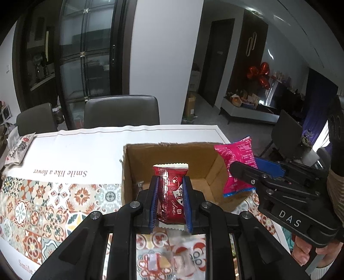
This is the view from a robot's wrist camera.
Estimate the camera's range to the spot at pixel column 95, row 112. Maybe 53.4 centimetres.
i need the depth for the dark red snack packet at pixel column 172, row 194 About 10.8 centimetres.
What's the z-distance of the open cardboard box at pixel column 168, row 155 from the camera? It's 29.3 centimetres away.
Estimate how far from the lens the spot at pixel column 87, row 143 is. It's 45.0 centimetres away.
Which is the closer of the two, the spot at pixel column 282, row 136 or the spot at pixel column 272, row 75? The spot at pixel column 282, row 136 is nearer.
